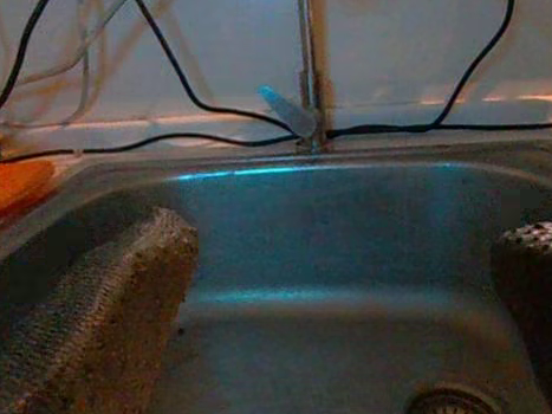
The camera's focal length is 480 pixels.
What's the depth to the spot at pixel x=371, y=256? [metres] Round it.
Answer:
It's 0.52 metres away.
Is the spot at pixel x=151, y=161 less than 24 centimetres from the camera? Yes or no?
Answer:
No
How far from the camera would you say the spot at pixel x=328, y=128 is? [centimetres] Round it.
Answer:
I'd estimate 57 centimetres.
